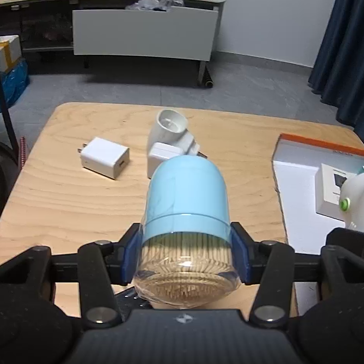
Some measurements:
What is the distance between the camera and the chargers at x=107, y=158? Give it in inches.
Approximately 12.9 in.
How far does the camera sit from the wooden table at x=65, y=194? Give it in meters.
Somewhere near 0.312 m.
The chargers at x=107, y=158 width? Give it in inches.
2.3 in or so.
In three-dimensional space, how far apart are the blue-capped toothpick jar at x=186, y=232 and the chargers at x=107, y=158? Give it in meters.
I get 0.232 m.
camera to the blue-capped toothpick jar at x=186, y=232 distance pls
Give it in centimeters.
Looks like 12.0 cm.
